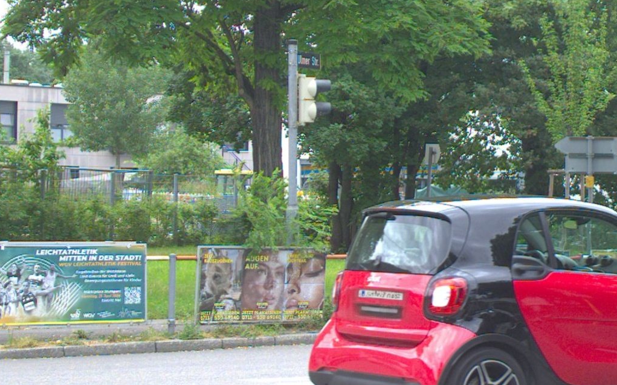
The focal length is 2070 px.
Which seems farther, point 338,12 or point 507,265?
point 338,12

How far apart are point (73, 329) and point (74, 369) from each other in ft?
15.1

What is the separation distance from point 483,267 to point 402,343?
2.38 feet

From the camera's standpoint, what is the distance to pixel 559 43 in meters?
47.6

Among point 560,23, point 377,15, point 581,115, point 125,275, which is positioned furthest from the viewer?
point 560,23

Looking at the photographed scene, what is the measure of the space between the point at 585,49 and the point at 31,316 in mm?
22228

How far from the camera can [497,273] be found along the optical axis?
41.6 feet

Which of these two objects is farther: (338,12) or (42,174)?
(42,174)

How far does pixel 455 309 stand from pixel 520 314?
0.43 m

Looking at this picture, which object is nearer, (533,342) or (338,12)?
(533,342)

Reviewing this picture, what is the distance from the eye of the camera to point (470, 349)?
12560 mm

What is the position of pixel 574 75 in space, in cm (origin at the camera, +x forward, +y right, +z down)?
(4811, 619, -270)

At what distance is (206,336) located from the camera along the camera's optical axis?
77.6 ft

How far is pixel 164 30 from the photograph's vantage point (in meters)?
29.1

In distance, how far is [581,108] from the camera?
43.0m

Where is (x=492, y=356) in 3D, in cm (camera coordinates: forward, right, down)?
(1263, 113, 100)

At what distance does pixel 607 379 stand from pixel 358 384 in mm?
1614

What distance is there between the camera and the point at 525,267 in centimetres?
1270

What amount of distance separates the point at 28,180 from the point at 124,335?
27.0m

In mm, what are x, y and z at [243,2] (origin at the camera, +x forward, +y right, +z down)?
(29666, -929, -2710)

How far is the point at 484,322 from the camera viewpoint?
12.6 m

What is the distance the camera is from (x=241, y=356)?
869 inches

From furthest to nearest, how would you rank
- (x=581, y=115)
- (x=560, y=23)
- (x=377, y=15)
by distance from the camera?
(x=560, y=23) → (x=581, y=115) → (x=377, y=15)
